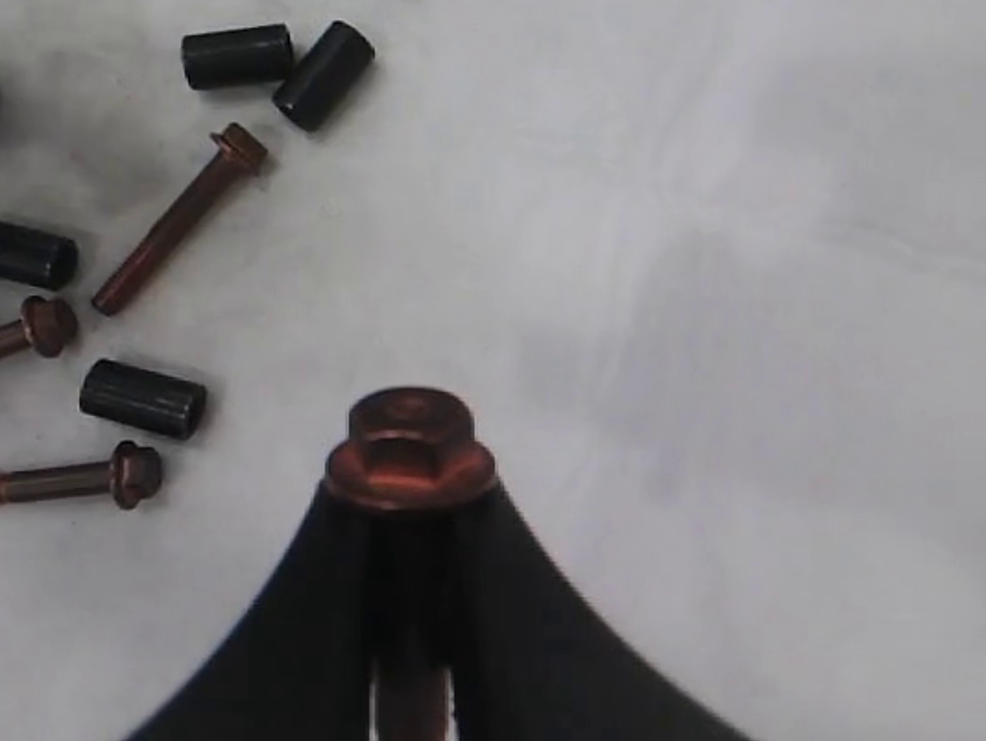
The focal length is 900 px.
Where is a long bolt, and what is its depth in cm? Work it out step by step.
Location: (181, 218)
Edges: (92, 300), (252, 136)
Span in the image = sqrt((252 - 92)^2 + (300 - 136)^2) = 229 px
Real span ≈ 7.3 cm
Distance from the camera = focal length * real span / span in the image = 900 * 7.3 / 229 = 28.7 cm
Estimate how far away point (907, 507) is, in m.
0.271
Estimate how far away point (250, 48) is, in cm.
29.2
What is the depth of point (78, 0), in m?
0.304
